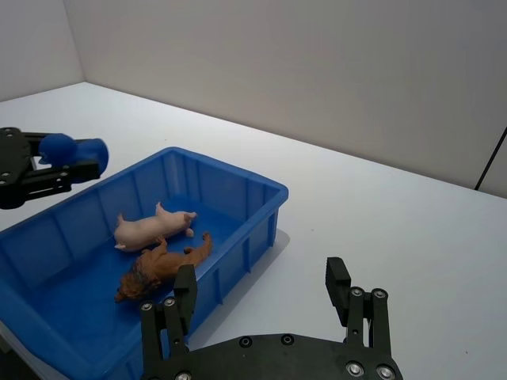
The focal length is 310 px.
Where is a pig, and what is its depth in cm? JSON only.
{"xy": [132, 235], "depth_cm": 32.6}
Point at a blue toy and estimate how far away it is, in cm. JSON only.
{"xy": [59, 150], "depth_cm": 26.2}
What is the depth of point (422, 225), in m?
0.398
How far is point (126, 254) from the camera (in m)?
0.341
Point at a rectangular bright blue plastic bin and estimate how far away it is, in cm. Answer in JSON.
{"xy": [62, 267], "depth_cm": 31.7}
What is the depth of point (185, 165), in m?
0.400
